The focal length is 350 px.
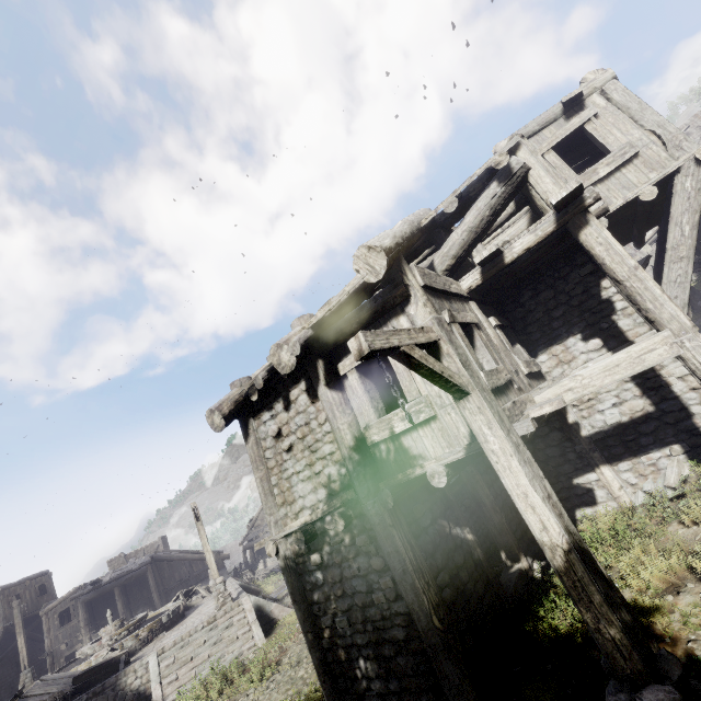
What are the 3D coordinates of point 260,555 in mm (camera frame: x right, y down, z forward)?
(-8983, 20416, 34844)

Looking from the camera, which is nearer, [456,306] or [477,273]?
[456,306]

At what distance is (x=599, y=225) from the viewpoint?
20.0ft

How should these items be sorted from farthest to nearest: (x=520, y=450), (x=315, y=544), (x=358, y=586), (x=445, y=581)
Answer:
(x=315, y=544) > (x=358, y=586) > (x=445, y=581) > (x=520, y=450)

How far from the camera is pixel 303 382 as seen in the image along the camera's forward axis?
6.84 metres

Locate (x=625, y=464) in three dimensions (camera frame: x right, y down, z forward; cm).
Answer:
(595, 247, 757)

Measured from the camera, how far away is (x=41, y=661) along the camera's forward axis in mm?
31516

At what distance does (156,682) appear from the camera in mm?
12766

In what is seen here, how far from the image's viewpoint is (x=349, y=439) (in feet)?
19.6

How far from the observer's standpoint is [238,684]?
11.3m

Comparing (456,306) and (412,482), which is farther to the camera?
(456,306)

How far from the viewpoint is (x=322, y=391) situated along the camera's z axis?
20.7 feet

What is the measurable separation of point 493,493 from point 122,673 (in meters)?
15.6

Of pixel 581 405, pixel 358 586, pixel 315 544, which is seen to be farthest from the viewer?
pixel 581 405

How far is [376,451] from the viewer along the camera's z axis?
591 centimetres

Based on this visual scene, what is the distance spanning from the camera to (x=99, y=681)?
13898mm

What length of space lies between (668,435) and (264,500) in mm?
8391

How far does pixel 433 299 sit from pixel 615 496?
6241 mm

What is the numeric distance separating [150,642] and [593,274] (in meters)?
22.9

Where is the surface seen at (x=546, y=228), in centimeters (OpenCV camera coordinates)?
(358, -224, 643)

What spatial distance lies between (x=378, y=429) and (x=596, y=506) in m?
5.95

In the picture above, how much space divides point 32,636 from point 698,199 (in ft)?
169
